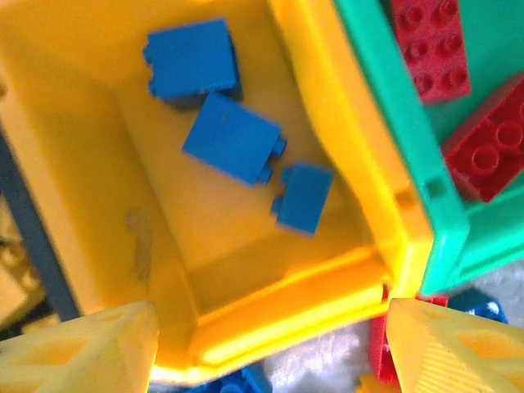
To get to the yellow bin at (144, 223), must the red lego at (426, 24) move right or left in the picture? left
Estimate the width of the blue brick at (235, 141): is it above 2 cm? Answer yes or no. yes
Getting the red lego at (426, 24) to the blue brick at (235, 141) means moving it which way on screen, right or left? left
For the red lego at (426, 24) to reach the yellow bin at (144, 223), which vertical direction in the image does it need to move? down
